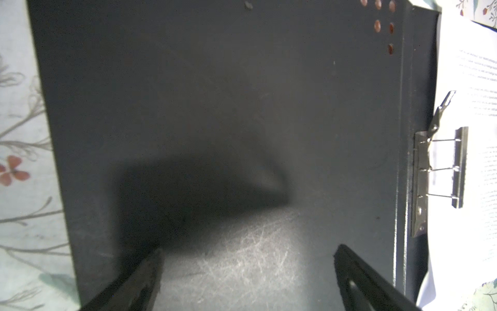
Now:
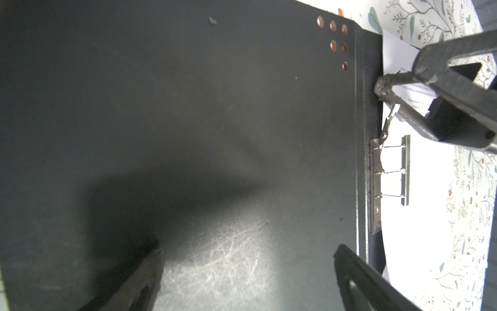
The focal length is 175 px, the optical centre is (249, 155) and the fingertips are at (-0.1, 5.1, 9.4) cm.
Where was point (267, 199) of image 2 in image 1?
[298, 191]
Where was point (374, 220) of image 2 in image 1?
[415, 222]
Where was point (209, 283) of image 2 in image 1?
[239, 269]
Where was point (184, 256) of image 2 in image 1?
[216, 240]
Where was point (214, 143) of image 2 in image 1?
[246, 133]
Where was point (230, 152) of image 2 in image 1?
[262, 142]
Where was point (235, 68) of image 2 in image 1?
[271, 54]
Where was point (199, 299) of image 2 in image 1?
[230, 284]
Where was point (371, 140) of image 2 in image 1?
[416, 133]
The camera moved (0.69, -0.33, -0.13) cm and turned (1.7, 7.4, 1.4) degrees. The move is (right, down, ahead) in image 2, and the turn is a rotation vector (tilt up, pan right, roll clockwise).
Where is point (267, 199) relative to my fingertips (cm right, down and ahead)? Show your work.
Same point in image 1: (298, 191)
Lens distortion: small
Corrected for the turn = (298, 191) rotated by (-1.7, -7.4, -1.4) degrees = (275, 194)
Shift in x = 275 - 267 = 8 px, too small to triangulate
Depth ≈ 13.6 cm
Right of the camera ≈ 1.4 cm
Down from the camera ≈ 3.2 cm
Offset = (right, down, depth) - fingertips = (1.4, 3.2, 13.6) - (-0.1, 5.1, 9.4) = (1.5, -1.9, 4.2) cm
Would closing now pinch that exact spot? no
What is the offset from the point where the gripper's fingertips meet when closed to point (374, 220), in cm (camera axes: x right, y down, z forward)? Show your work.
Same point in image 1: (415, 222)
Lens distortion: small
Corrected for the turn = (415, 222) rotated by (-1.7, -7.4, -1.4) degrees = (379, 217)
Shift in x = 379 - 374 = 5 px, too small to triangulate
Depth ≈ 20.5 cm
Right of the camera ≈ 14.7 cm
Down from the camera ≈ 7.2 cm
Offset = (right, down, depth) - fingertips = (14.7, 7.2, 20.5) - (-0.1, 5.1, 9.4) = (14.8, 2.1, 11.1) cm
Would closing now pinch that exact spot? no
